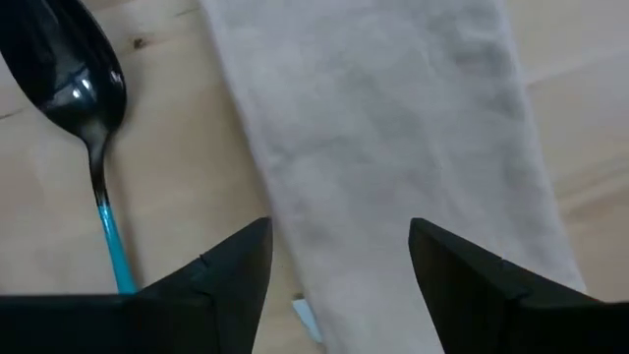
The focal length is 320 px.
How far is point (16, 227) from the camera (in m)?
0.145
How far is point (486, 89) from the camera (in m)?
0.145
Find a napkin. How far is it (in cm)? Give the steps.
Location: (393, 129)
Opposite edges: (268, 192), (532, 116)
Span in pixels = √((532 - 268)² + (192 - 116)²) = 275 px
Real span ≈ 12.9 cm
Distance = focal length × real span / span in pixels = 320 × 12.9 / 275 = 15.0 cm
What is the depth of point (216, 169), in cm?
14.6
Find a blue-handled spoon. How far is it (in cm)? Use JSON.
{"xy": [84, 98], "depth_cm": 12.6}
